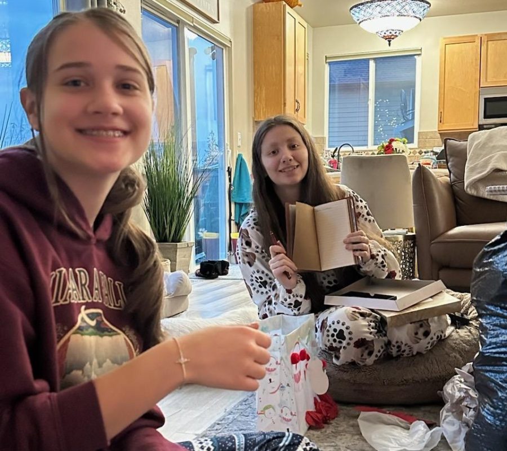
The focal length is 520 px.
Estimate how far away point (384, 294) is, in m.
1.607
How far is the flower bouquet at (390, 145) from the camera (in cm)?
335.4
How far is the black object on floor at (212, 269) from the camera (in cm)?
386.1
